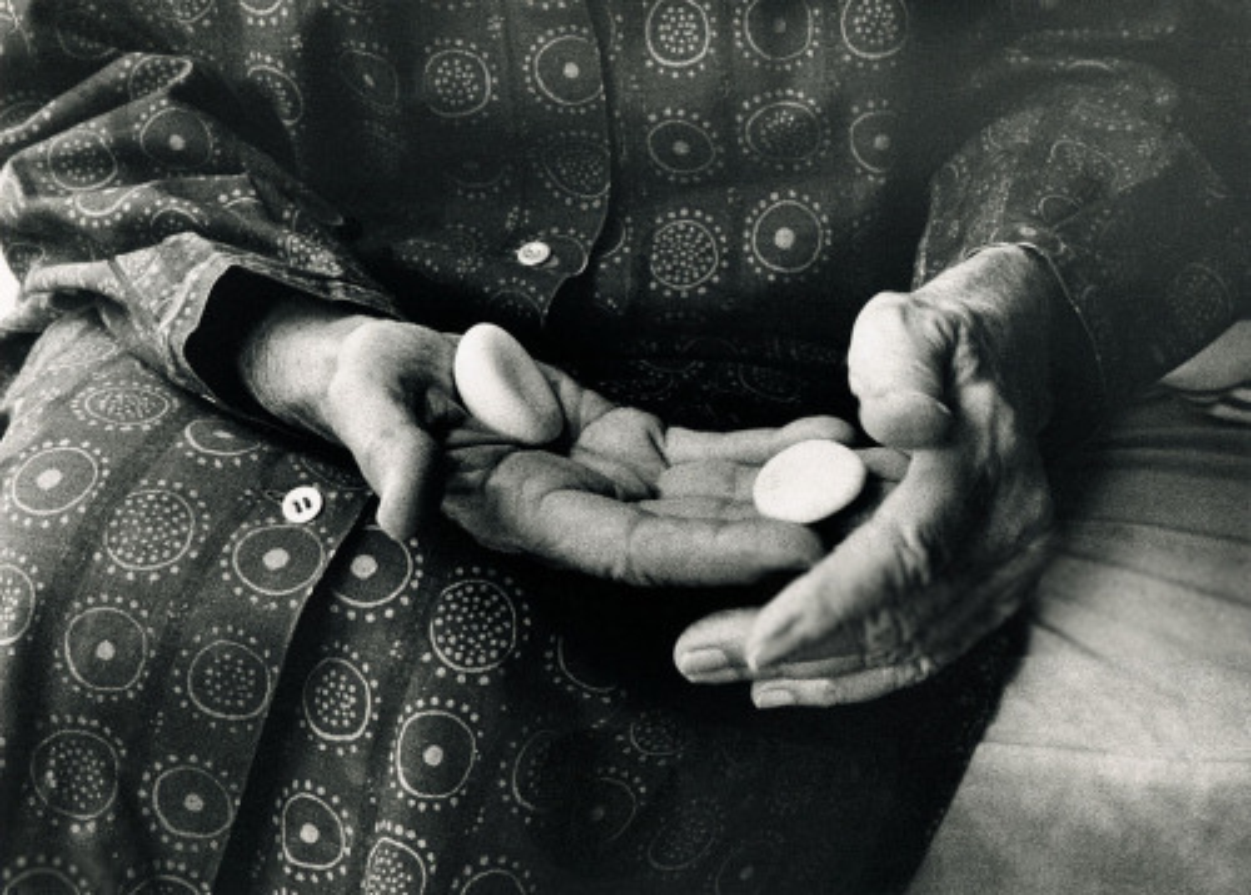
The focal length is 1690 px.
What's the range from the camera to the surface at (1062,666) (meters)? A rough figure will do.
0.51
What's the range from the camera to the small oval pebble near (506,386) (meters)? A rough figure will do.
0.52
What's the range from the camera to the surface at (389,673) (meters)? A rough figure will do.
0.50
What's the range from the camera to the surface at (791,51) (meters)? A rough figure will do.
0.62
